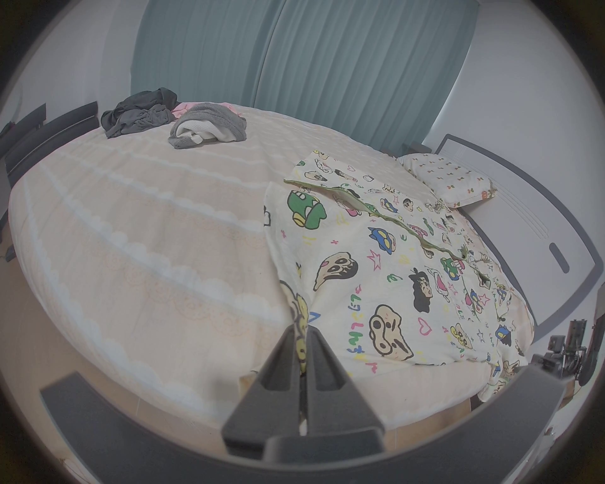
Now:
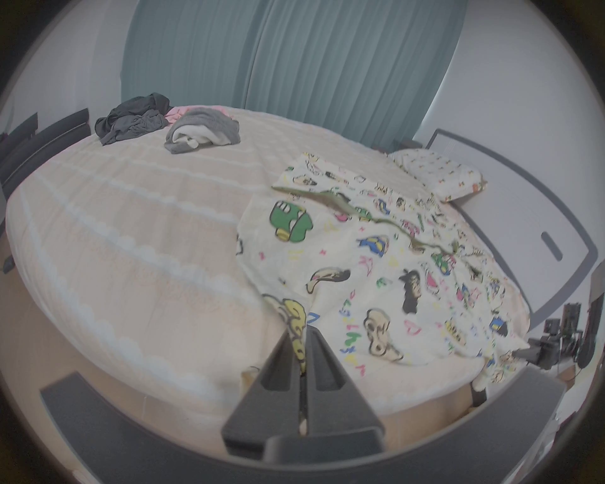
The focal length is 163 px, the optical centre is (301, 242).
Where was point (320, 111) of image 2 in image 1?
[329, 112]
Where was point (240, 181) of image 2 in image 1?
[243, 178]
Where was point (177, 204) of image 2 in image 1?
[174, 200]
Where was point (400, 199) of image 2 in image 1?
[407, 200]
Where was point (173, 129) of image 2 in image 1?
[177, 124]
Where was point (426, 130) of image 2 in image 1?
[436, 135]
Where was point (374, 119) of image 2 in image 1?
[383, 122]
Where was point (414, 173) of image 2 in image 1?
[423, 178]
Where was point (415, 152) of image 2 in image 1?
[424, 157]
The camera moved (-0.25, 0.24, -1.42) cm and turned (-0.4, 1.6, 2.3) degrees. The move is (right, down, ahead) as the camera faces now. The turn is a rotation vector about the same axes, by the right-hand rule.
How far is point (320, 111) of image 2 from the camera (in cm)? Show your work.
In image 1: (329, 112)
Lens distortion: too large to triangulate
Estimated depth ≈ 124.6 cm
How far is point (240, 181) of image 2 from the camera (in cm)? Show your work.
In image 1: (243, 178)
Lens distortion: small
With the camera's turn undone = (243, 178) rotated by (0.4, -1.6, -2.3) degrees = (235, 178)
Shift in x = 235 - 240 = -5 px, too small to triangulate
Estimated depth ≈ 23.6 cm
